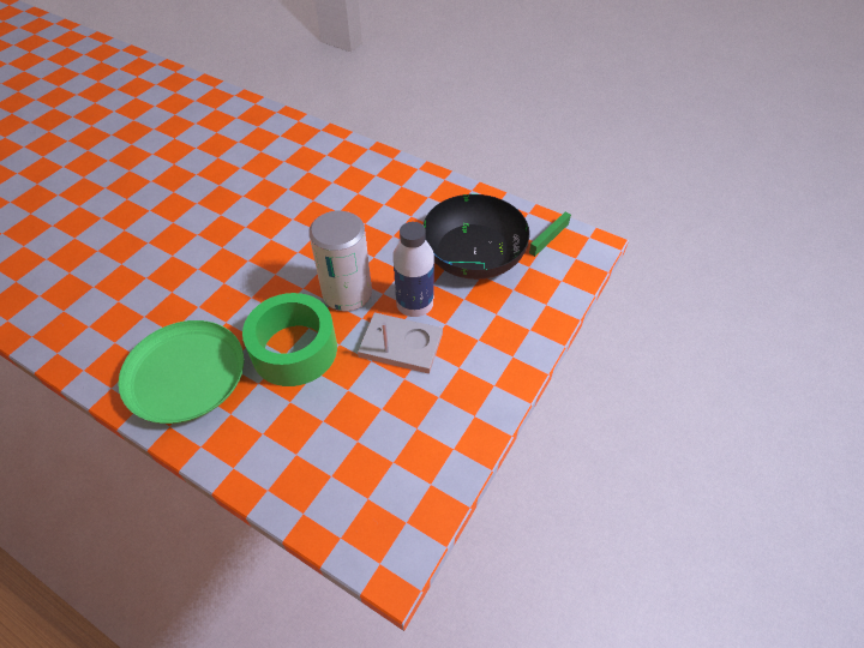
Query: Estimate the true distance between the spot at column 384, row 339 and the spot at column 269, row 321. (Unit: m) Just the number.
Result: 0.150
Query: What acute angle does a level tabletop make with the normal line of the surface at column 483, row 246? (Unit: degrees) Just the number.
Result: 90
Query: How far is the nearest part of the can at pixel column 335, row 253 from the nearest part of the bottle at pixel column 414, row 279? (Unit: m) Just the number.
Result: 0.034
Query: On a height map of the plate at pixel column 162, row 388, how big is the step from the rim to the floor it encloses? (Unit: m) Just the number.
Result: 0.014
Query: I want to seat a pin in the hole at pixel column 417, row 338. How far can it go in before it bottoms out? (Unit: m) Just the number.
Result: 0.006
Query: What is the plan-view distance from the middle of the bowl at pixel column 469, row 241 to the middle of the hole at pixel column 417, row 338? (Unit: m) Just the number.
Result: 0.177
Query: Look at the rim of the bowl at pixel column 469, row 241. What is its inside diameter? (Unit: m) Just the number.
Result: 0.143
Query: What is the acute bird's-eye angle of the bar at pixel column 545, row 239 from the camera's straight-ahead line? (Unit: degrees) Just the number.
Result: 41
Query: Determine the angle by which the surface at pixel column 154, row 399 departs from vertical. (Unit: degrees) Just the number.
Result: 90
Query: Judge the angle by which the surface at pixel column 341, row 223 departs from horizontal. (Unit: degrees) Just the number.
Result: 0
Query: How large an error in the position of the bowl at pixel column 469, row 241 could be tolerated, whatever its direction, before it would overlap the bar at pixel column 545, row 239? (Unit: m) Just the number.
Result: 0.009
